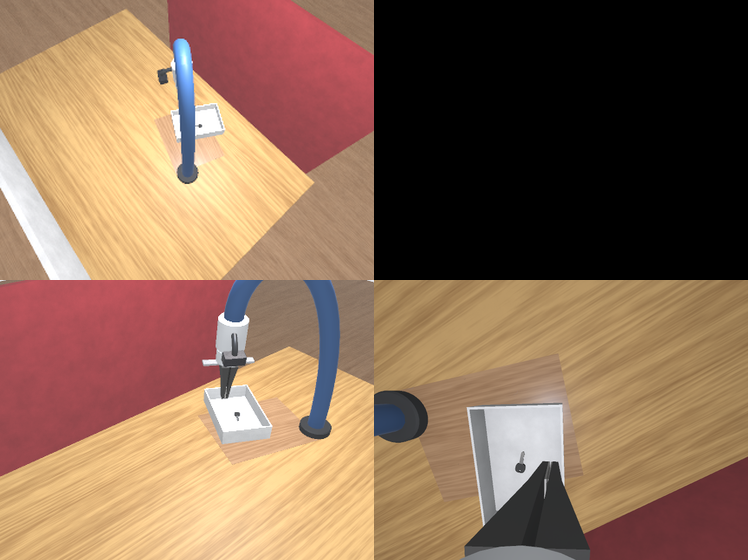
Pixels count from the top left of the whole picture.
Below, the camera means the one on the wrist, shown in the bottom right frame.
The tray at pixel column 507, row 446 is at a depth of 28 cm.
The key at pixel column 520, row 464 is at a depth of 28 cm.
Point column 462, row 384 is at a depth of 26 cm.
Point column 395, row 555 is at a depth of 33 cm.
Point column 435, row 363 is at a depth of 26 cm.
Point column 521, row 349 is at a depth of 25 cm.
